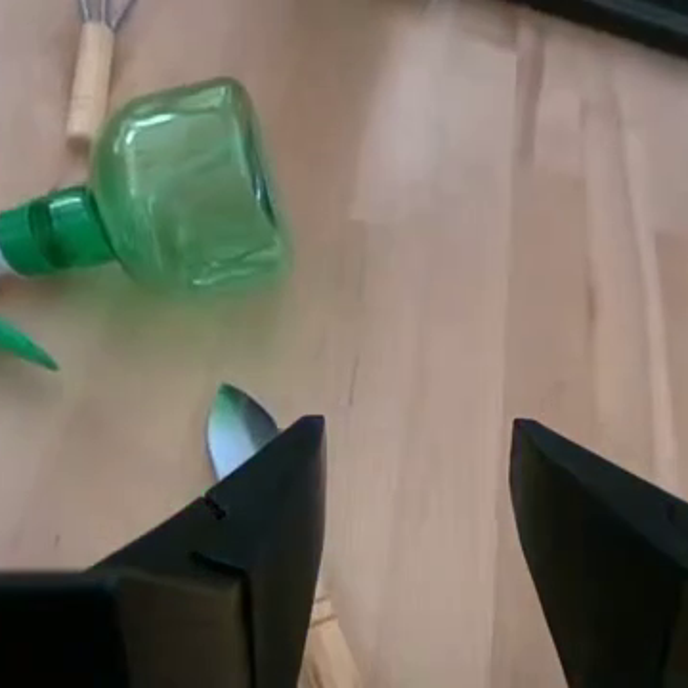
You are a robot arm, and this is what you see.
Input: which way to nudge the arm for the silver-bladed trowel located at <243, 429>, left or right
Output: Left.
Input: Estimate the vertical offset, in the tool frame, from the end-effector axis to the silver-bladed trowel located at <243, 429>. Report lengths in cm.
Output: Down by 7.4 cm.
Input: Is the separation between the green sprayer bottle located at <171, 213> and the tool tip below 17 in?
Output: Yes.
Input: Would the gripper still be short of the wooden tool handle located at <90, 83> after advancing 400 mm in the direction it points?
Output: No.
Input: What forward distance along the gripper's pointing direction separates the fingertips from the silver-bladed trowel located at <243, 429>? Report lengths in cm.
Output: ~14.2 cm.
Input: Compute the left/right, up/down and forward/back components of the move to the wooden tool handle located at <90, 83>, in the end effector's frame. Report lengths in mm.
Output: Left by 157 mm, up by 69 mm and forward by 258 mm.
